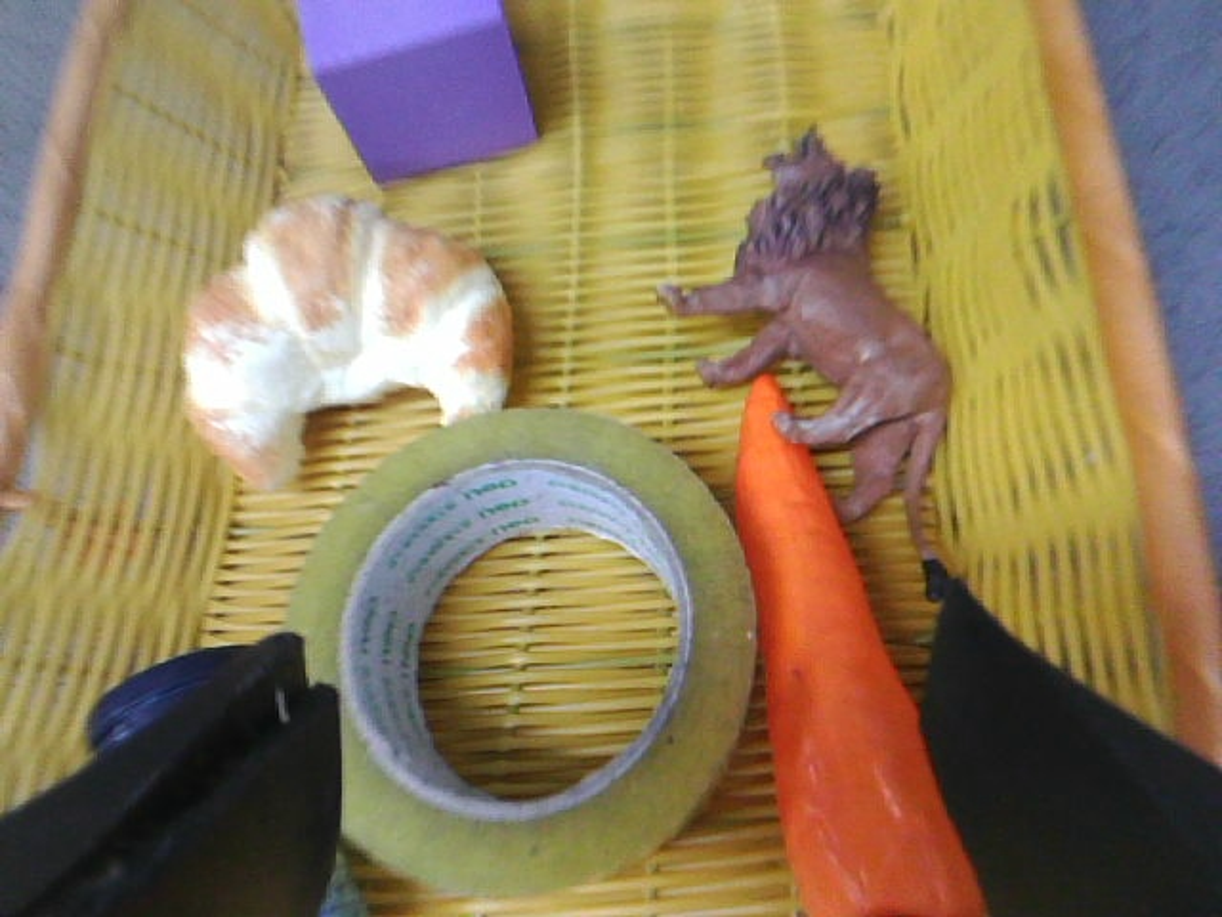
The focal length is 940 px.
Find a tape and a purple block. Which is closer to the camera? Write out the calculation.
Tape: pixel (489, 478), depth: about 24.0 cm
Purple block: pixel (422, 85), depth: about 28.9 cm
Depths: 24.0 < 28.9
Closer to the camera: tape
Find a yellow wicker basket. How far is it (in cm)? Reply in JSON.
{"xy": [193, 119], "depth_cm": 31.3}
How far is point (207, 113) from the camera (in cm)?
31.7
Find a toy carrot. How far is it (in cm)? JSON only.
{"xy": [871, 839], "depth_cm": 19.7}
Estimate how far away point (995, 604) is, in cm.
23.6
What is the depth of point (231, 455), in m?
0.27
